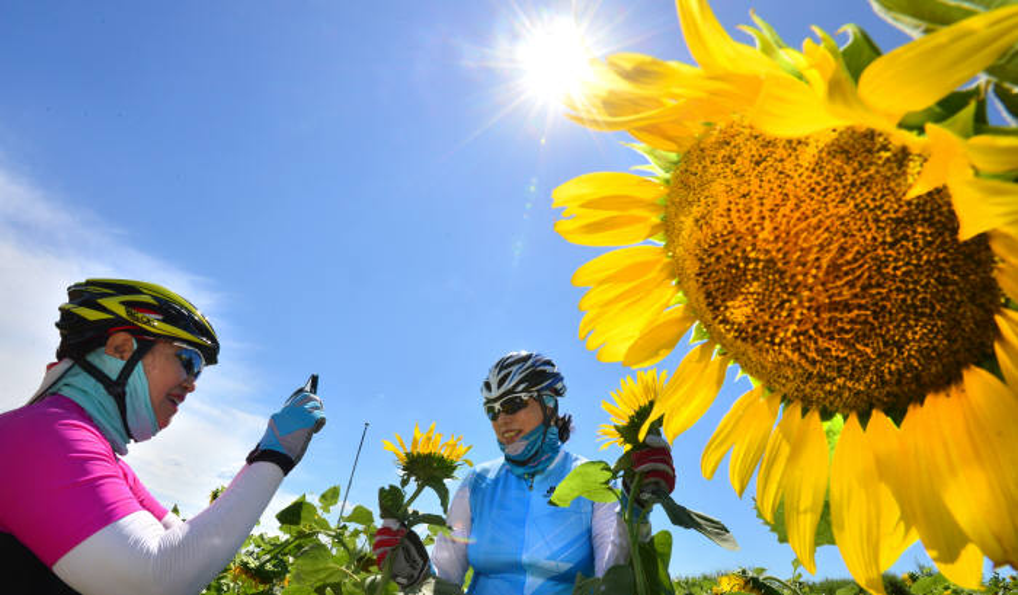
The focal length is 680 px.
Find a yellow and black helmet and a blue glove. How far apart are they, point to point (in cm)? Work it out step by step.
Yellow and black helmet: at (130, 317), depth ≈ 117.6 cm
Blue glove: at (290, 431), depth ≈ 115.1 cm
Difference in the image plane ≈ 34.5 cm
Depth difference = 117.6 - 115.1 = 2.5 cm
Straight-line distance = √(difference in the image plane² + depth difference²) = √(34.5² + 2.5²) = 34.6 cm
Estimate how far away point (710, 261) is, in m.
0.43
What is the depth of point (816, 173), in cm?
39.8
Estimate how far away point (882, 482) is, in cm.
42.3
